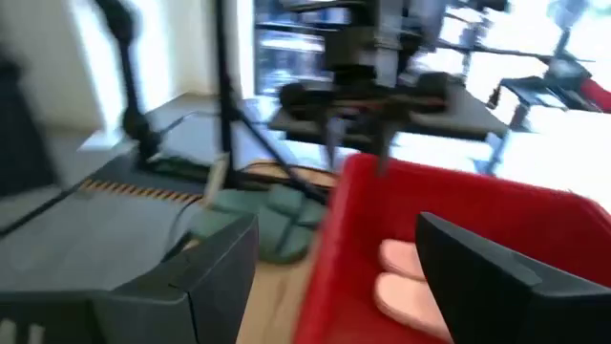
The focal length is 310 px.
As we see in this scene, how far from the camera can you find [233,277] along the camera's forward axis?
7.9cm

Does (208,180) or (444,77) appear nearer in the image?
(444,77)

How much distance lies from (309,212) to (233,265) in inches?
24.94

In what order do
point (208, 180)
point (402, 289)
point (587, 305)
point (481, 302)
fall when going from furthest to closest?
point (208, 180)
point (402, 289)
point (481, 302)
point (587, 305)

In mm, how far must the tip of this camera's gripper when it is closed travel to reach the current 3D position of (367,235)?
606

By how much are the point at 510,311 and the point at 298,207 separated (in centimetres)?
63.3

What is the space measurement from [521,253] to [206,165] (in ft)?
2.565

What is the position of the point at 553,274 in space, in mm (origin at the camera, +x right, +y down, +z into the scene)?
(51, 21, 64)

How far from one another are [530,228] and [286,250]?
0.474m

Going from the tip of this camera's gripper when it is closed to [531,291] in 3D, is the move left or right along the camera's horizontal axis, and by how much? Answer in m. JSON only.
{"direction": "right", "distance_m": 0.031}

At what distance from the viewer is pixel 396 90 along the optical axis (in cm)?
32.6

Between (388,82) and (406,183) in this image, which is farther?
(406,183)

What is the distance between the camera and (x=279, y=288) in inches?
22.23

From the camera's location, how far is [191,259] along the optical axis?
7.0 cm

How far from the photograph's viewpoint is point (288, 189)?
73.5 centimetres

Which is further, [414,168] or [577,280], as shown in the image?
[414,168]

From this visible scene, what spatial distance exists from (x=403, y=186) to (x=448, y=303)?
56.0 centimetres

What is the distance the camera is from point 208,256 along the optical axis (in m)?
0.071

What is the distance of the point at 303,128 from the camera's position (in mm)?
1042

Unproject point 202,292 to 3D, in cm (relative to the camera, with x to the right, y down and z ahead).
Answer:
(-2.2, 2.4, 6.3)

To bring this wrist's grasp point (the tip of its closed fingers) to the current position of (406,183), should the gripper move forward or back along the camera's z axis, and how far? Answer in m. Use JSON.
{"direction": "forward", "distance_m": 0.511}

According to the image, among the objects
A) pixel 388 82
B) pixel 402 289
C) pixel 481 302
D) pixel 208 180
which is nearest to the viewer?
pixel 481 302

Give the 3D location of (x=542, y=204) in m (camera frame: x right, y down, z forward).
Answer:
(0.427, 0.057, 0.568)

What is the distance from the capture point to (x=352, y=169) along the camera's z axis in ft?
1.949

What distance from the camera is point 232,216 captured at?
686mm

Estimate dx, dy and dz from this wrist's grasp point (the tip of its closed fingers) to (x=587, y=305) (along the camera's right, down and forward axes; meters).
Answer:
(0.032, 0.002, -0.062)

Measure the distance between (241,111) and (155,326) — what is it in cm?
69.0
